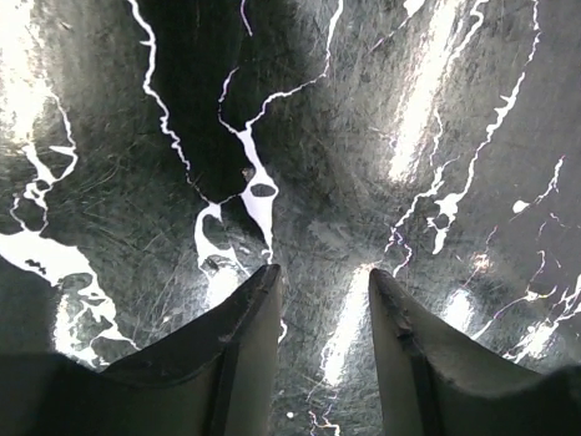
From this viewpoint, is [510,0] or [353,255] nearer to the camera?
[510,0]

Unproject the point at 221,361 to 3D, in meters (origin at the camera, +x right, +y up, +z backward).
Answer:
(-0.011, -0.023, -0.079)

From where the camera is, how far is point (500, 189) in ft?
0.545

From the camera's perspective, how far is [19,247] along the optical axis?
5.42 inches

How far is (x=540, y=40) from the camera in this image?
0.443 feet

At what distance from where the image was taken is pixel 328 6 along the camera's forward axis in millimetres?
117

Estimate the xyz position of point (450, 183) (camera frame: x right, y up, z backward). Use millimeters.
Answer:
(54, 12, -159)

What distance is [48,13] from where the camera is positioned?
10.6cm

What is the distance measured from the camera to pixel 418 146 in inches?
5.81

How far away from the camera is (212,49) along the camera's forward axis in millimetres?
118

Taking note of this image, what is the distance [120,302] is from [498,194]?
0.433 feet

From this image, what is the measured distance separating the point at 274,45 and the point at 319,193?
0.048 m

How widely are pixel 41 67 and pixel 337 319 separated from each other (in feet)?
0.418

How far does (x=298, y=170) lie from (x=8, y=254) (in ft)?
0.272

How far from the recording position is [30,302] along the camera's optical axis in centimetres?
14.9

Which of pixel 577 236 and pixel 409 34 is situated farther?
pixel 577 236

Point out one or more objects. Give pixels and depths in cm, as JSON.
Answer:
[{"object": "bare table", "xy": [324, 273], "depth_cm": 17.0}]

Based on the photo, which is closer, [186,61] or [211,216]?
[186,61]
